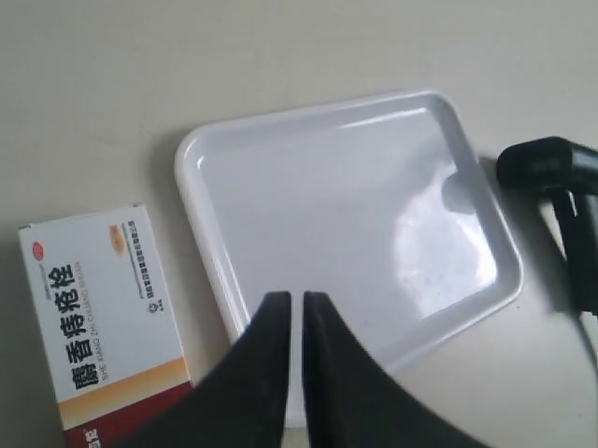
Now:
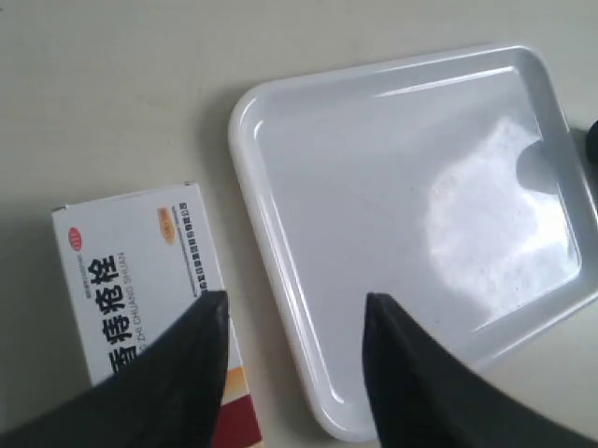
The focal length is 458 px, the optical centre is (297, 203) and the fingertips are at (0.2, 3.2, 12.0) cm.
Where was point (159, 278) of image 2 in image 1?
[110, 283]
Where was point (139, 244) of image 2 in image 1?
[93, 255]
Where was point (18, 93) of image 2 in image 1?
out of view
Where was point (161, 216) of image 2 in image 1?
[112, 231]
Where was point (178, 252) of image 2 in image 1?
[127, 261]
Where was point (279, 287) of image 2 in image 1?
[221, 293]
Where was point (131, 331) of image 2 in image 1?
[85, 327]
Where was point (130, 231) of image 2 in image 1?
[85, 244]
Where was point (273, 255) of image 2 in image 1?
[215, 266]
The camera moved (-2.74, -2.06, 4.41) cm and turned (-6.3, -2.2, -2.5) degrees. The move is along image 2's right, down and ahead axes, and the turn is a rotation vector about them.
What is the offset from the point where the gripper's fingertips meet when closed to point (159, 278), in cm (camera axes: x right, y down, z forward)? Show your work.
In image 1: (110, 283)
Lens distortion: small
With the camera's turn undone = (110, 283) rotated by (6.3, 2.2, 2.5) degrees = (130, 224)
Shift in y = 224 - 278 = -54 px
Pixels from centre = 224 - 203 = 21 px
Depth = (focal length × move down - pixels from centre × move ahead) / shift = (458 × (-2.06) - 21 × 4.41) / (-54) = (-943.48 - 92.61) / (-54) = -1036.09 / (-54) = 19.2 cm
Right of the camera = (x - centre x) × depth / focal length = (159 - 297) × 19.2 / 458 = -5.8 cm
Down from the camera = (y - centre y) × depth / focal length = (278 - 203) × 19.2 / 458 = 3.1 cm
From the fingertips = (right, down, depth) - fingertips = (-5.8, 3.1, 19.2) - (0.2, 3.2, 12.0) = (-6.0, -0.1, 7.2) cm
Would closing now pinch that exact spot? no
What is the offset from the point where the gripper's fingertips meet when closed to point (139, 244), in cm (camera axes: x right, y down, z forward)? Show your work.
In image 1: (93, 255)
Lens distortion: small
With the camera's turn undone = (93, 255) rotated by (6.3, 2.2, 2.5) degrees = (114, 196)
Shift in y = 196 - 244 = -48 px
Pixels from centre = 196 - 203 = -7 px
Depth = (focal length × move down - pixels from centre × move ahead) / shift = (458 × (-2.06) - (-7) × 4.41) / (-48) = (-943.48 - (-30.87)) / (-48) = -912.61 / (-48) = 19.0 cm
Right of the camera = (x - centre x) × depth / focal length = (139 - 297) × 19.0 / 458 = -6.6 cm
Down from the camera = (y - centre y) × depth / focal length = (244 - 203) × 19.0 / 458 = 1.7 cm
From the fingertips = (right, down, depth) - fingertips = (-6.6, 1.7, 19.0) - (0.2, 3.2, 12.0) = (-6.8, -1.5, 7.0) cm
Would closing now pinch that exact spot? no
